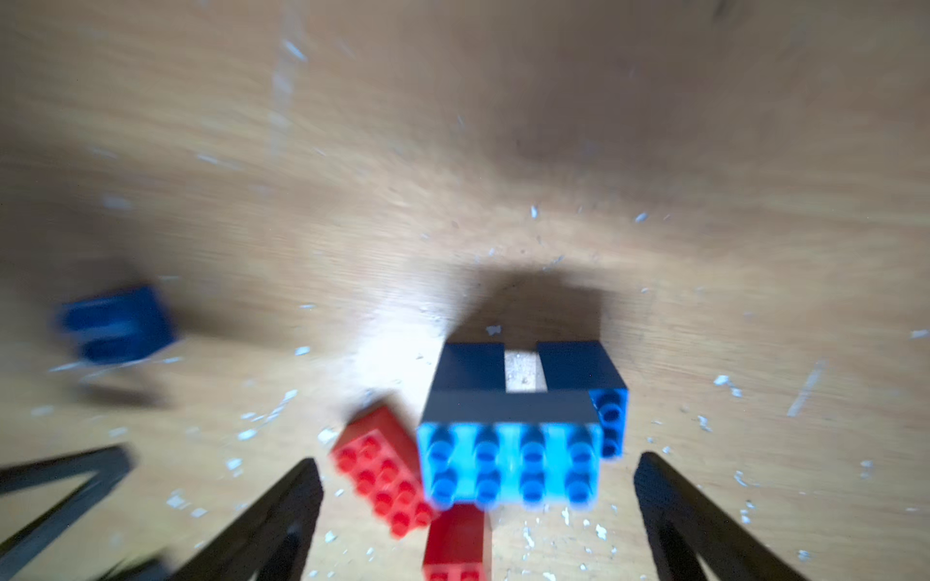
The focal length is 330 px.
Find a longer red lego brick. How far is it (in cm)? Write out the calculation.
Position in the image: (457, 559)
Edges: (427, 542), (490, 542)
Apparent span = 490 - 427 = 63 px
Physical span ≈ 3.4 cm
Distance = focal length · physical span / apparent span = 330 · 3.4 / 63 = 17.8 cm
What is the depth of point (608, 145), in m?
0.135
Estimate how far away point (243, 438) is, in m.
0.195
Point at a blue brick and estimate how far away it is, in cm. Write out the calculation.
Position in the image: (117, 325)
Edges: (109, 294), (125, 362)
Apparent span = √((125 - 109)² + (362 - 294)²) = 70 px
Physical span ≈ 3.2 cm
Distance = focal length · physical span / apparent span = 330 · 3.2 / 70 = 15.1 cm
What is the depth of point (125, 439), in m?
0.201
